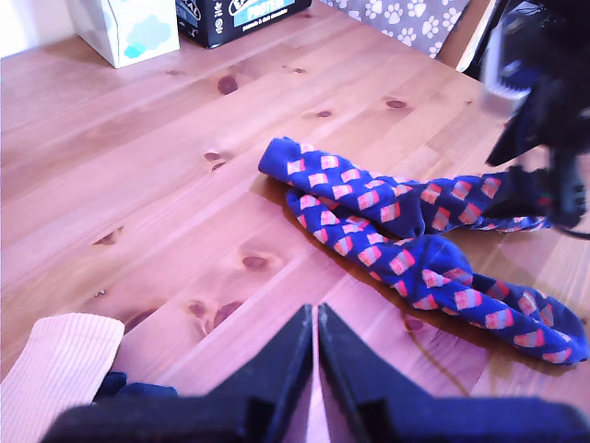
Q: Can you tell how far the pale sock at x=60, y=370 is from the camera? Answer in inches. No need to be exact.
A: Roughly 11 inches.
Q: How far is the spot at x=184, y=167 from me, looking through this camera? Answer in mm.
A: Roughly 454 millimetres.
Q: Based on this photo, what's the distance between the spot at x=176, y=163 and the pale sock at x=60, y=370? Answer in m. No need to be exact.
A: Roughly 0.24 metres.
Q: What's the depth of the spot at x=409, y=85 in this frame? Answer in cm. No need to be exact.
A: Roughly 61 centimetres.
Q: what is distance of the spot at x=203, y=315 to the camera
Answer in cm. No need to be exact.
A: Roughly 35 centimetres.
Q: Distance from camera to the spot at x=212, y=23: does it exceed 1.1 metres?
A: No.
